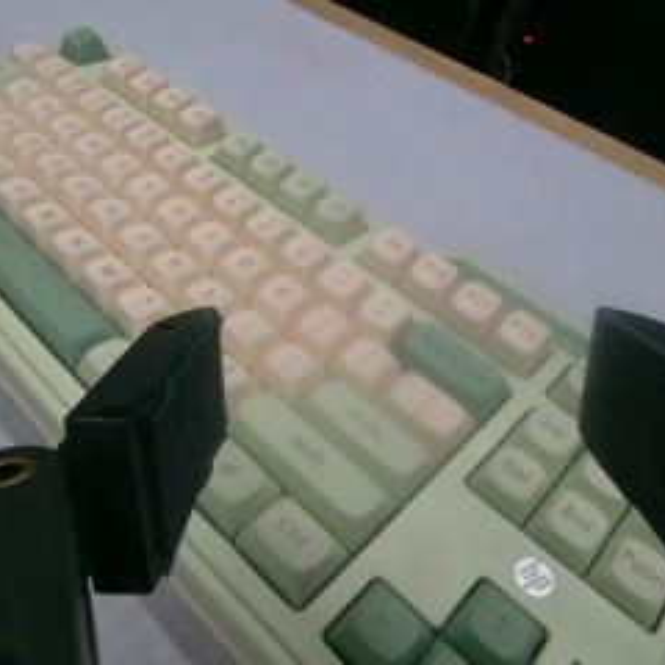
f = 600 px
Starting at the spacebar in the picture, which direction, left or right, leads horizontally to the Ctrl key @ (286, 544)?
=> right
If this photo were flipped vertically, which side would the spacebar be on, right or left?
=> left
